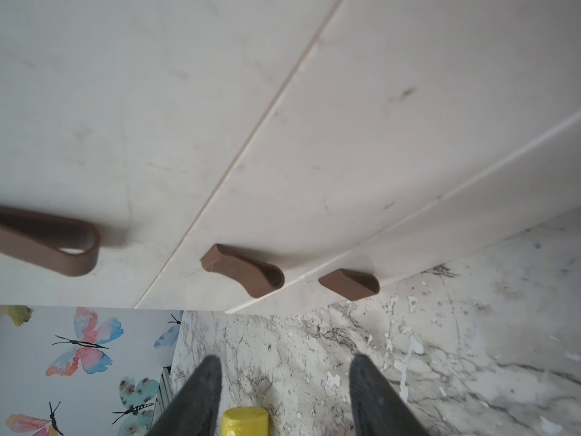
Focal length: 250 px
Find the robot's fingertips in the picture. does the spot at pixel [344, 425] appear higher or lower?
lower
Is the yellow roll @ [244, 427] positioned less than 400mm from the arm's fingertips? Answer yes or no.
yes
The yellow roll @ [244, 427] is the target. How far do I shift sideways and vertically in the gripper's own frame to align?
34mm left; 187mm down
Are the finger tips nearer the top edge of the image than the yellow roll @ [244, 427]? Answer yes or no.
yes
